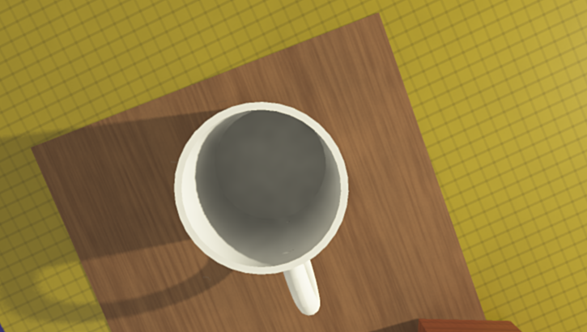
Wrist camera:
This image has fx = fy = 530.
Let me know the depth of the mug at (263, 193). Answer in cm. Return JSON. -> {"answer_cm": 31.5}
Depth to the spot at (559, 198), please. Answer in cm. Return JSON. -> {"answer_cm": 32.2}
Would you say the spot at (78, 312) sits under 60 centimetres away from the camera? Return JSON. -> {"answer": true}
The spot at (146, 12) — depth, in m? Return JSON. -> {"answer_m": 0.308}
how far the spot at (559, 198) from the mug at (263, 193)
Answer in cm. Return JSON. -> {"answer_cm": 18.0}
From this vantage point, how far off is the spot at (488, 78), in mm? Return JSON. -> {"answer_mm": 313}
